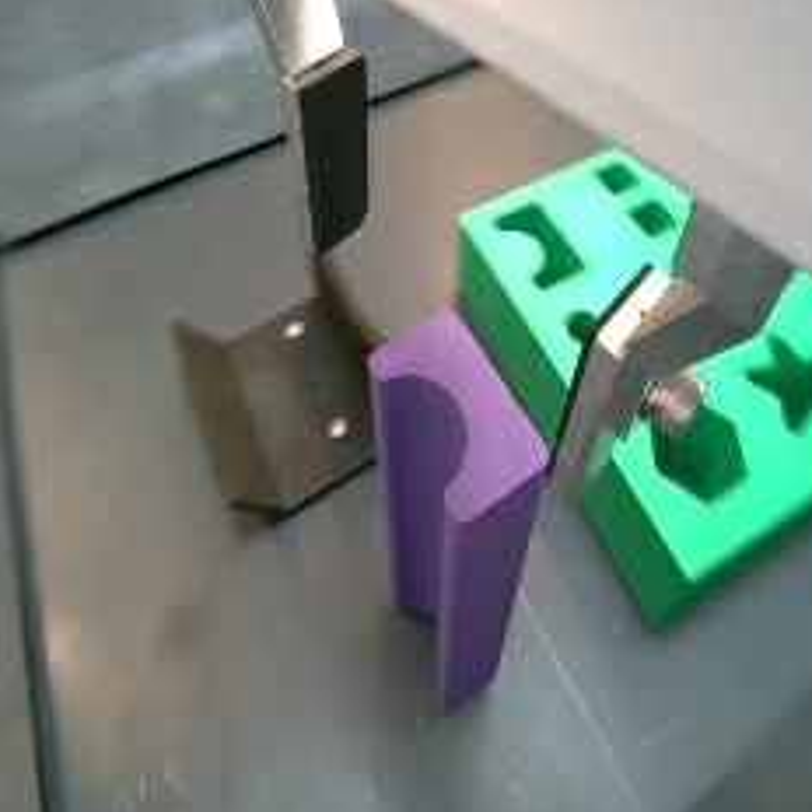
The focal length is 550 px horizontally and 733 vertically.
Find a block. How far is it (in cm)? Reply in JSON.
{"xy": [446, 418], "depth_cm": 19.0}
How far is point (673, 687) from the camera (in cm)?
28.4
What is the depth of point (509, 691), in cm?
28.5
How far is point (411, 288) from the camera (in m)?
0.42
